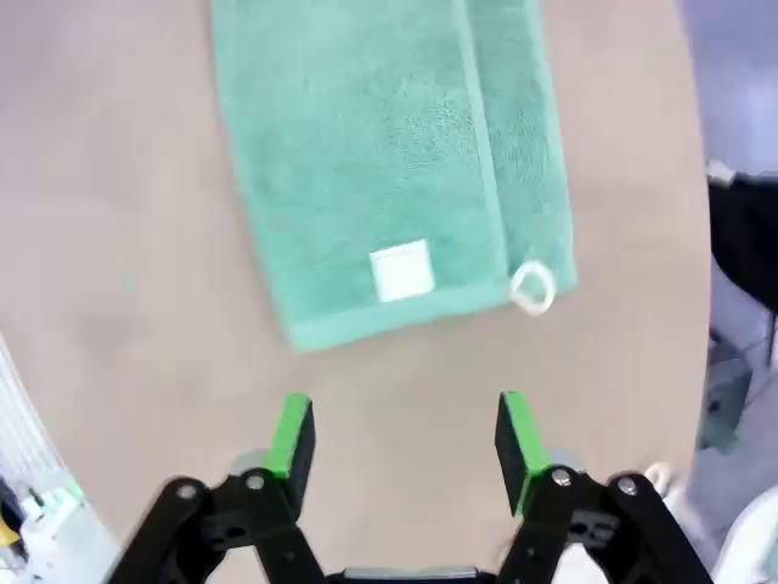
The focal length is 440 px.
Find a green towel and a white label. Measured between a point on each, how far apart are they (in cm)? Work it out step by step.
Green towel: pixel (393, 124), depth ≈ 24.6 cm
White label: pixel (401, 268), depth ≈ 27.4 cm
Difference in the image plane ≈ 8.3 cm
Depth difference = 27.4 - 24.6 = 2.8 cm
Total distance = √(difference in the image plane² + depth difference²) = √(8.3² + 2.8²) = 8.8 cm
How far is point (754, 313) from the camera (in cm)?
129.9
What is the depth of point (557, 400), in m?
0.31
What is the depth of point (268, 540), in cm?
8.2
